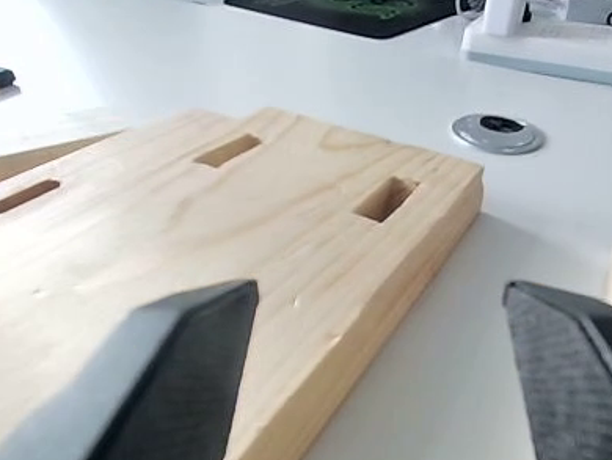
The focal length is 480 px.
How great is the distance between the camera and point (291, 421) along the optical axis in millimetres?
120

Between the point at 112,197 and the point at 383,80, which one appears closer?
the point at 112,197

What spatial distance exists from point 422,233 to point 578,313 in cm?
10.8

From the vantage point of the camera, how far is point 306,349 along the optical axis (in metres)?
0.131

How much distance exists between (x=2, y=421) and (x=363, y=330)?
0.094 meters

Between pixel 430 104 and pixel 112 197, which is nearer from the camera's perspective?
pixel 112 197

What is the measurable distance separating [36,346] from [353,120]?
239 millimetres

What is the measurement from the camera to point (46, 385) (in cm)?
12.8

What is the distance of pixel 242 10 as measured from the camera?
607 millimetres

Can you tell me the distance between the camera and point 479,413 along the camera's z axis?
136 mm

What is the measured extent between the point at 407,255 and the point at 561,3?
55.4 cm

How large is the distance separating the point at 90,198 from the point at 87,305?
0.216ft

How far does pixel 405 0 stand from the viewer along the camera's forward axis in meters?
0.653

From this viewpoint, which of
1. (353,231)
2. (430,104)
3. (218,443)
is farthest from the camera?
(430,104)

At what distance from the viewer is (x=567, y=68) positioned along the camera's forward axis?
39.3 cm

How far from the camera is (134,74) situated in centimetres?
40.4

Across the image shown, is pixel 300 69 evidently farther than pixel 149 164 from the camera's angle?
Yes

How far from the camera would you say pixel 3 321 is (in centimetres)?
14.8

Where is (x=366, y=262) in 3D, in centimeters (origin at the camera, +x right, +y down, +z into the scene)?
(2.1, 1.1, 16.1)

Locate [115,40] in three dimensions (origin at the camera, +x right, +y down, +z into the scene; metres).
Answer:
(-0.170, -0.170, 0.481)

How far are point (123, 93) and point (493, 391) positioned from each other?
0.332 m

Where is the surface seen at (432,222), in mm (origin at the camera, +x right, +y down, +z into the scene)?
(49, -3, 179)

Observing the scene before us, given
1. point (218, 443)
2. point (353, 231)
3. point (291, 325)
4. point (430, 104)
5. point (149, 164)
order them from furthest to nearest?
point (430, 104)
point (149, 164)
point (353, 231)
point (291, 325)
point (218, 443)
